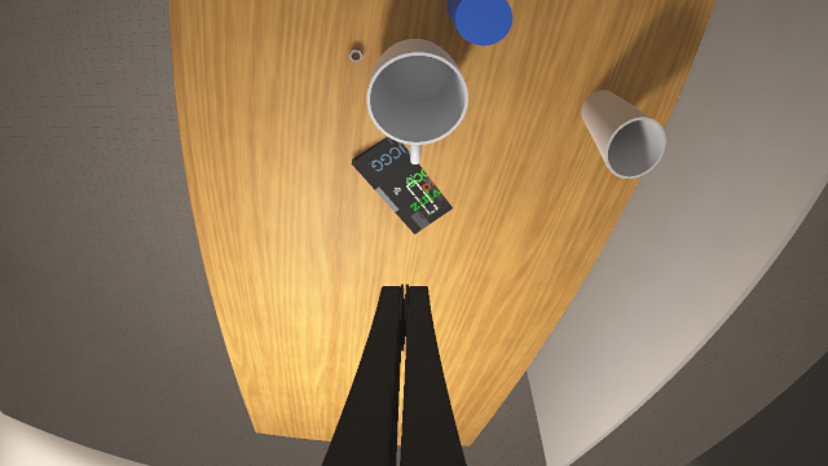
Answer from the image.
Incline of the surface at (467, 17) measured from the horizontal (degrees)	0°
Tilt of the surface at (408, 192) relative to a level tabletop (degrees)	10°
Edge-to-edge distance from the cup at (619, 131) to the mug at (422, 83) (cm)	14 centimeters
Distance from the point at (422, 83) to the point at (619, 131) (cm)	23 centimeters
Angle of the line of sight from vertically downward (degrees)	40°
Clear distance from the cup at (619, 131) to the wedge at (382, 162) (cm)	19 centimeters
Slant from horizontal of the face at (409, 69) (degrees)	0°
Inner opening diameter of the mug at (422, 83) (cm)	8 centimeters
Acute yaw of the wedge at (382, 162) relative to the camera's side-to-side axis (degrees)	56°
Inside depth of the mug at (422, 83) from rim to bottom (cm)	8 centimeters
